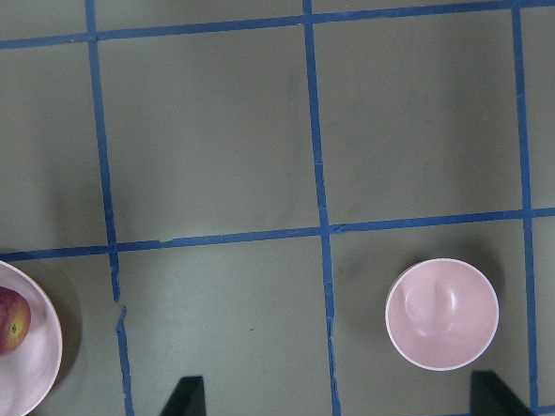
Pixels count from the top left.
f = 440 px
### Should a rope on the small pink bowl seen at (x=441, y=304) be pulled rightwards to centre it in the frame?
No.

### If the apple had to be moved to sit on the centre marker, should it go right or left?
Right.

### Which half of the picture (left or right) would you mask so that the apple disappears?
Left.

